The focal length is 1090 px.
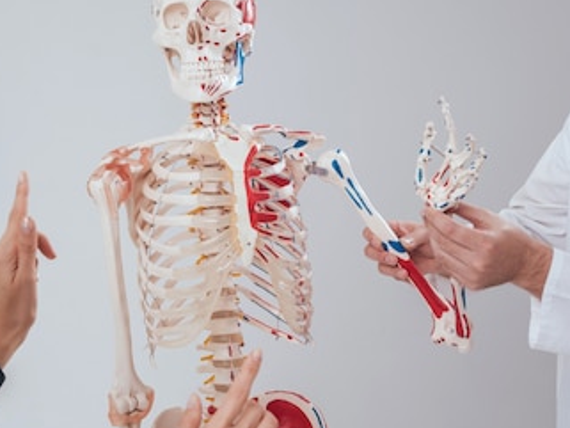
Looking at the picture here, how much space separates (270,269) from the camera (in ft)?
5.65

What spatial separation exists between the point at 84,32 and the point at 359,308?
0.94 meters

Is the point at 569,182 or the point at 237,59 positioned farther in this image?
the point at 569,182

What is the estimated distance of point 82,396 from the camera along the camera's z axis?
2.60m

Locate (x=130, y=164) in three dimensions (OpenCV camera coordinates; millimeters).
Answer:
(-239, -77, 1677)

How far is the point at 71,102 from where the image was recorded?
8.23 feet

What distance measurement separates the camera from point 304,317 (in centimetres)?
178

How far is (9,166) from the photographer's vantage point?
2.51m

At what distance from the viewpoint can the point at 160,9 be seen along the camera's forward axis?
1652 mm

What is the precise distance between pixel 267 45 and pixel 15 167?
66 centimetres

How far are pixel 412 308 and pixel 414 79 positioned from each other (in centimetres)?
56

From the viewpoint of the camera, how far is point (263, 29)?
2.60 meters

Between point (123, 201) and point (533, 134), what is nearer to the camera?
point (123, 201)

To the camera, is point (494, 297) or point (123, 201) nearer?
point (123, 201)

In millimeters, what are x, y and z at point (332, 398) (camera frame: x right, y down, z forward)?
(119, 459, 2700)

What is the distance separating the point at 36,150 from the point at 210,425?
149cm

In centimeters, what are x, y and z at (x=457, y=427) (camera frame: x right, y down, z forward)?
(43, 54, 276)

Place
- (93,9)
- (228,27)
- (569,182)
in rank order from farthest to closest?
1. (93,9)
2. (569,182)
3. (228,27)

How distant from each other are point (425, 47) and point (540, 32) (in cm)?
31

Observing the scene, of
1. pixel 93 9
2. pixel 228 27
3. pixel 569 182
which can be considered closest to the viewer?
pixel 228 27

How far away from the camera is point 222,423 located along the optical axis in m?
1.14

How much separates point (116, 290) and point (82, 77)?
976 millimetres

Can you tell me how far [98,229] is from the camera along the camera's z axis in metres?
2.56
